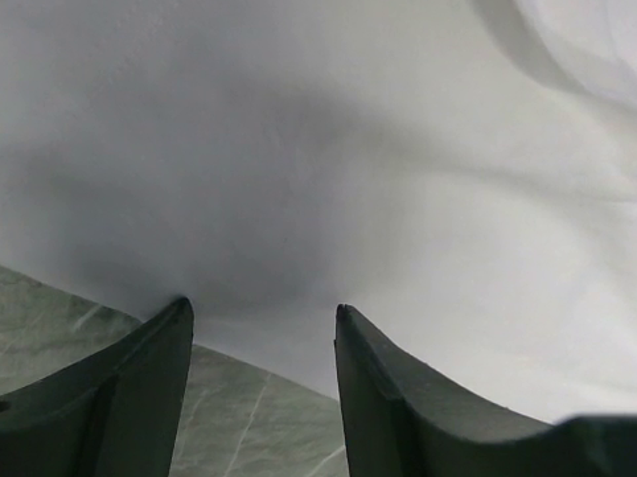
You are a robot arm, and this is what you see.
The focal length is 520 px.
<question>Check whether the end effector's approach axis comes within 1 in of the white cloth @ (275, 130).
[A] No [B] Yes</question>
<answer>A</answer>
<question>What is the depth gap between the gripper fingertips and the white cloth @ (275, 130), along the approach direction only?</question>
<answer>0.9 in.</answer>
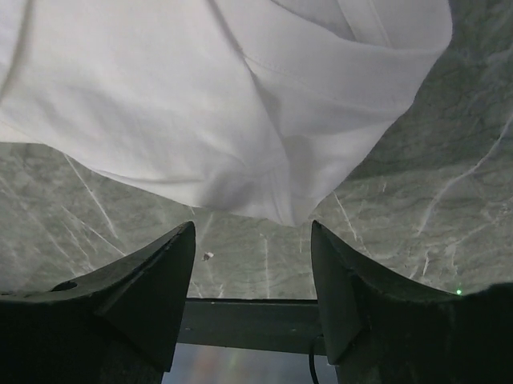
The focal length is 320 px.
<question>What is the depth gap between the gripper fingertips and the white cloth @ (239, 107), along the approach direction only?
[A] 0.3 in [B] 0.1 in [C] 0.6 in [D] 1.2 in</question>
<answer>D</answer>
